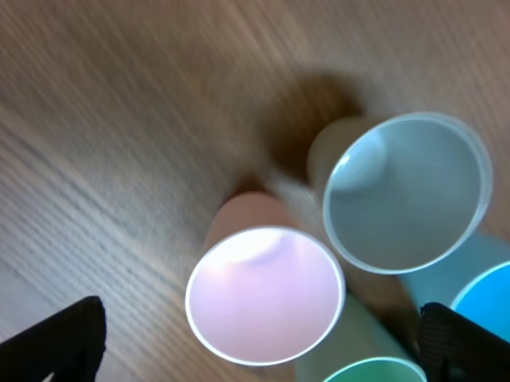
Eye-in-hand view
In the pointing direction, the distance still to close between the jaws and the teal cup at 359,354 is 5.7 centimetres.
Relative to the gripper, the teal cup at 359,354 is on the right.
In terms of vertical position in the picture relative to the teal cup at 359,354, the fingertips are further up.
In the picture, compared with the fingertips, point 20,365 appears lower.
